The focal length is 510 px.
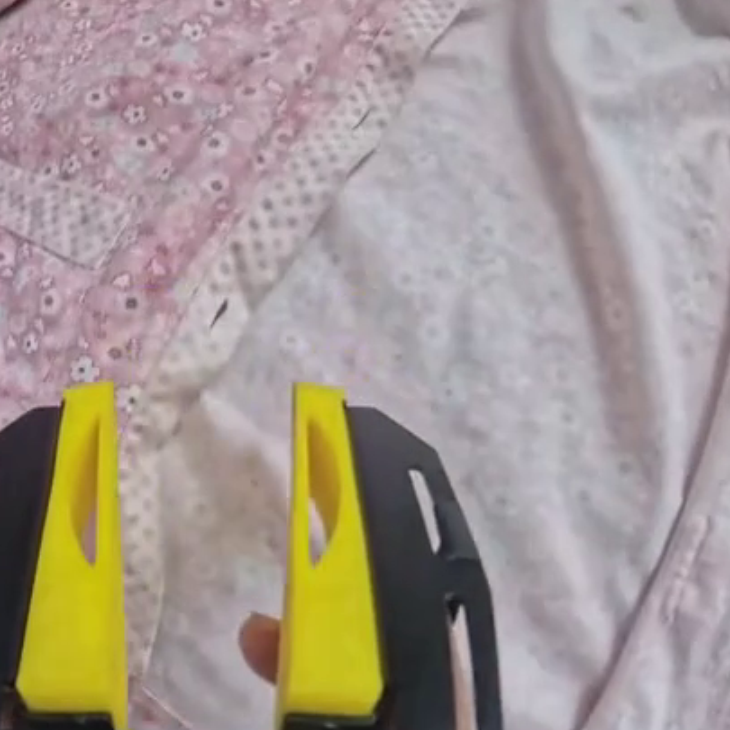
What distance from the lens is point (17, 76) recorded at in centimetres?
23.4

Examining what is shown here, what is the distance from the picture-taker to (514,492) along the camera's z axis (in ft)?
0.603

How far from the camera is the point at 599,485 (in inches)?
7.29

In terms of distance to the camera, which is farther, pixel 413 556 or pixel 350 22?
pixel 350 22

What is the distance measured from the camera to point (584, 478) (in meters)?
0.185

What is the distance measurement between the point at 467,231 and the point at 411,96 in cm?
7.2

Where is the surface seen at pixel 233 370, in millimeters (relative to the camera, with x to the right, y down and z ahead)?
(-49, 2, 186)

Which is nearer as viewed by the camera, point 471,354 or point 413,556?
point 413,556

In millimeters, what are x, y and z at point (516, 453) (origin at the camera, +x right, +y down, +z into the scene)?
(56, 31, 187)

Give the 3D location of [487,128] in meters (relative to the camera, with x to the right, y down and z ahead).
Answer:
(0.060, -0.102, 0.218)

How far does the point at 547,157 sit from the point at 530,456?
124 millimetres

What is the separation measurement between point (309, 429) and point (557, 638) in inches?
5.48

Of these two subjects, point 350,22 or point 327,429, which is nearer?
point 327,429

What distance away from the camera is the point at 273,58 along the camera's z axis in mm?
231

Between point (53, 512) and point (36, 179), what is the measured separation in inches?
8.64

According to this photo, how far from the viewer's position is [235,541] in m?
0.171

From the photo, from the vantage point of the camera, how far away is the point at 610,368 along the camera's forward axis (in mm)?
194

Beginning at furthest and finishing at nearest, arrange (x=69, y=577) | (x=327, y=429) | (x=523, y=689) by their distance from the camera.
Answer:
(x=523, y=689), (x=327, y=429), (x=69, y=577)

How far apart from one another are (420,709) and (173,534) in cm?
13.7

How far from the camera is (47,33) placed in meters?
0.242

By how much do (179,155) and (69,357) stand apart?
0.108m

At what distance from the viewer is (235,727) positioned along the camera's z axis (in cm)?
16.5

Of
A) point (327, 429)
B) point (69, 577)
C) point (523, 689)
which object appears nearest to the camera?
point (69, 577)
